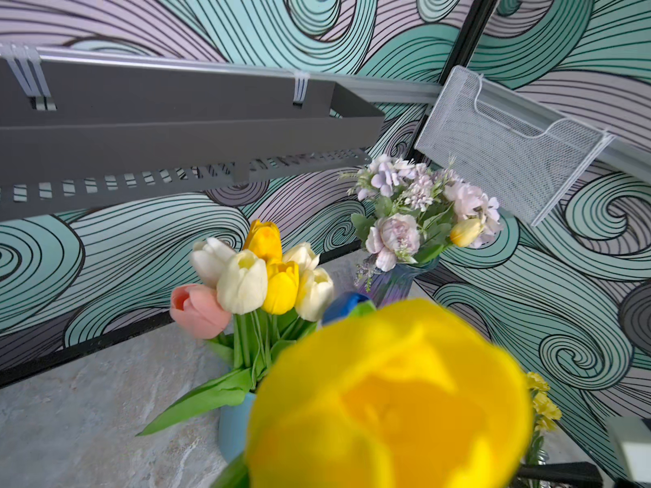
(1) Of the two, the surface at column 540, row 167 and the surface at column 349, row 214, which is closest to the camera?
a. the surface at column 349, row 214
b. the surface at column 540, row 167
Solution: b
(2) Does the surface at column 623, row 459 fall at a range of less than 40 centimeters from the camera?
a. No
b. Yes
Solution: b
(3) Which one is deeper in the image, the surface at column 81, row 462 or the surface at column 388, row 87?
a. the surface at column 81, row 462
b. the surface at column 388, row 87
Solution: b
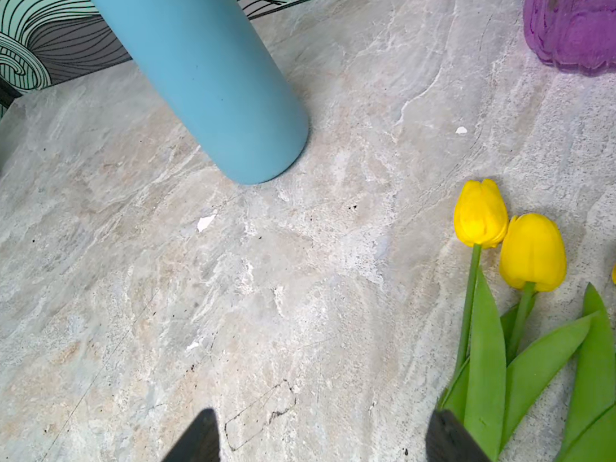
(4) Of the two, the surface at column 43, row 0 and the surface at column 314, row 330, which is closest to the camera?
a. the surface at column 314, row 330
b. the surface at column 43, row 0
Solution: a
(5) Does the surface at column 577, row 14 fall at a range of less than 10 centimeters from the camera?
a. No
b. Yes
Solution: a
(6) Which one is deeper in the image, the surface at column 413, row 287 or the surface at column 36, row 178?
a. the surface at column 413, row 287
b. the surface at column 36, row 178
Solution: b
